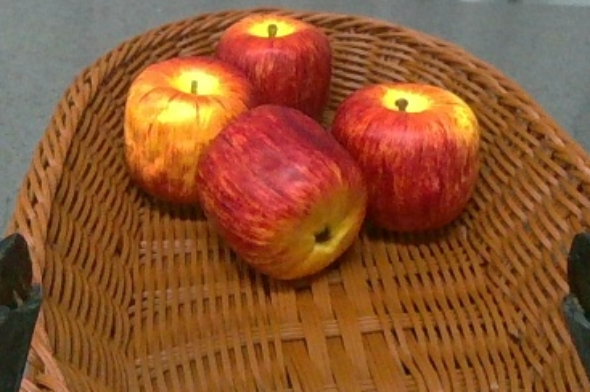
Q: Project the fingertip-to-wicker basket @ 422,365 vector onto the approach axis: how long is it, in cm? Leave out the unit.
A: 9.0
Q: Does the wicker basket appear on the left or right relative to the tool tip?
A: right
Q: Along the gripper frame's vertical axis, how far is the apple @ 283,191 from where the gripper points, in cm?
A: down by 8.6
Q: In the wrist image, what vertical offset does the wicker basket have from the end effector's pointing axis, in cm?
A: down by 14.4
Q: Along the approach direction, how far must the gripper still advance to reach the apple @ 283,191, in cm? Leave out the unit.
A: 12.6
